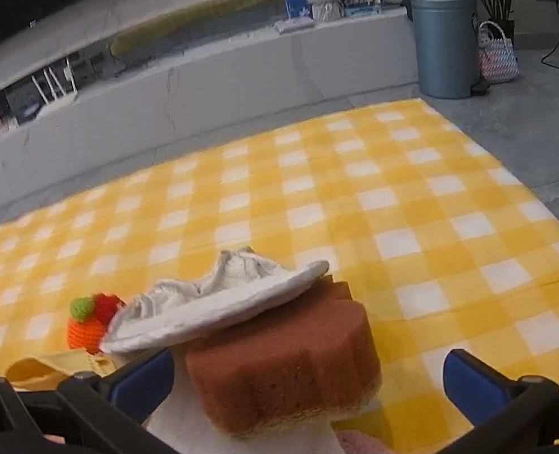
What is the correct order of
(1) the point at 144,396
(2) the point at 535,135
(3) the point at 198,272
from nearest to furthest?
(1) the point at 144,396 → (3) the point at 198,272 → (2) the point at 535,135

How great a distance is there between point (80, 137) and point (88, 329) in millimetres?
1534

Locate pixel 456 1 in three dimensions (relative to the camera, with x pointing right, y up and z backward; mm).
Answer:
(574, 769, -1175)

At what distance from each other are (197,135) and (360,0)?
0.84 m

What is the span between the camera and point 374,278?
10.47 inches

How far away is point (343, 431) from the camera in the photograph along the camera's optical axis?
0.592 feet

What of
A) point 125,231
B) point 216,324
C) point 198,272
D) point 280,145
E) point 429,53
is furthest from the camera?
point 429,53

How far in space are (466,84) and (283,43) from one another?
0.68m

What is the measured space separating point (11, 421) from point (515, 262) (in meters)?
0.27

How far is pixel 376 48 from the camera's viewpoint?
4.831ft

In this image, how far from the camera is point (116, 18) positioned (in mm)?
1516

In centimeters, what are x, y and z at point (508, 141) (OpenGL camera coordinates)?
(66.5, 26.1, -108.6)

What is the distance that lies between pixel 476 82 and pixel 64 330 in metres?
1.53

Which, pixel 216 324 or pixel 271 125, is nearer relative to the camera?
pixel 216 324

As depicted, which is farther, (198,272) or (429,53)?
(429,53)

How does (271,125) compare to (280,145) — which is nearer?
(280,145)

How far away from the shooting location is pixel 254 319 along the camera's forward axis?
152 millimetres

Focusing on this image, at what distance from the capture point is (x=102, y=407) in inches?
3.12

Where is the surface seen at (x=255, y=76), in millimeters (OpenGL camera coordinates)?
(-95, 563, -1503)

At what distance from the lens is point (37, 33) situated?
1.48 m

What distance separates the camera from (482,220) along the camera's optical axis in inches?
11.10

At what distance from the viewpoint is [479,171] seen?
1.084 feet

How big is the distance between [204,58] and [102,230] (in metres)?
1.22
